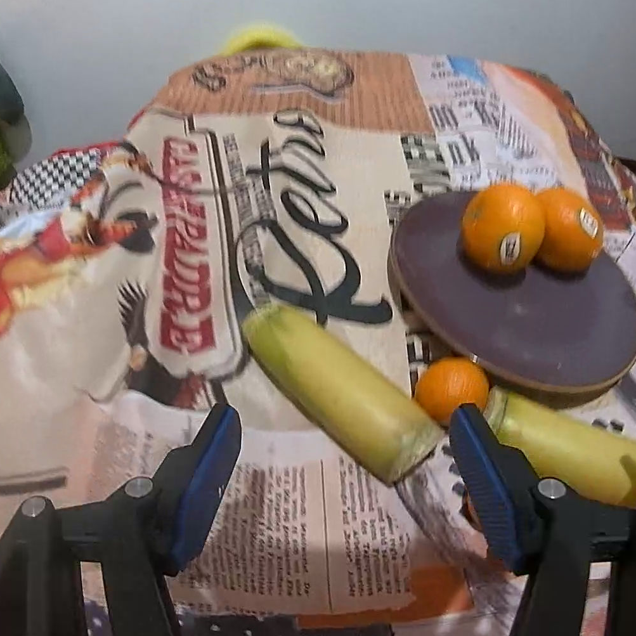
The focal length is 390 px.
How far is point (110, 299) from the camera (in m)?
0.211
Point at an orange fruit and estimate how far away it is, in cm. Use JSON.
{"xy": [503, 220], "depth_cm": 22.5}
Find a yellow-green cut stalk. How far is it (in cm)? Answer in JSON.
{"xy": [379, 426], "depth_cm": 16.5}
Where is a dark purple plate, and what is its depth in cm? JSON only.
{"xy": [538, 328], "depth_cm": 23.2}
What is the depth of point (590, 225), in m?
0.233
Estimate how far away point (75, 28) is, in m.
0.752
